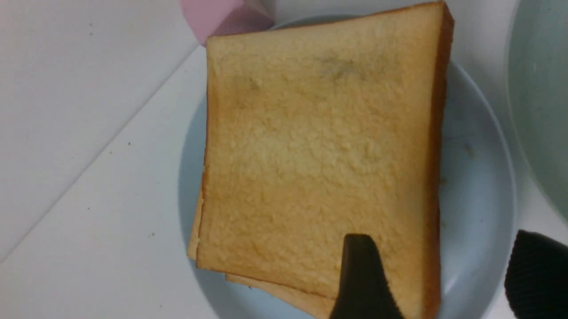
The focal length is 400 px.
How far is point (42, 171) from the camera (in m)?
0.375
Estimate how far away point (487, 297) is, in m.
0.180
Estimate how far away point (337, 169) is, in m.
0.185
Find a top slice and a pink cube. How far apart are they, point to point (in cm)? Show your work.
Top slice: pixel (320, 146), depth: about 19.0 cm
Pink cube: pixel (222, 16), depth: about 22.3 cm
Difference in the image plane: about 9.0 cm
Depth difference = 22.3 - 19.0 = 3.3 cm
Distance = sqrt(difference in the image plane^2 + depth difference^2) = sqrt(9.0^2 + 3.3^2) = 9.6 cm
